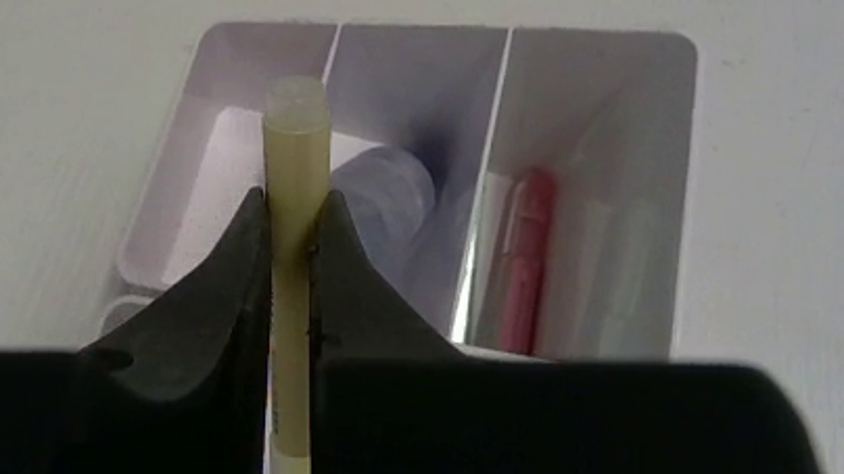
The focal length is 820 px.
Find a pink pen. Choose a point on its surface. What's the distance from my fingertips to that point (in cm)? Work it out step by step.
Where the fingertips would meet: pixel (298, 212), depth ≈ 14.9 cm
Pink pen: pixel (506, 328), depth ≈ 29.4 cm
Forward = object depth - fingertip depth = 29.4 - 14.9 = 14.5 cm
Right of the fingertips ≈ 6.9 cm
Down from the fingertips ≈ 5.8 cm
Total distance = √(forward² + right² + down²) = √(14.5² + 6.9² + 5.8²) = 17.1 cm
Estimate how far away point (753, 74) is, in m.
0.370
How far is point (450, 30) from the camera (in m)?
0.248
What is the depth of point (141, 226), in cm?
26.9
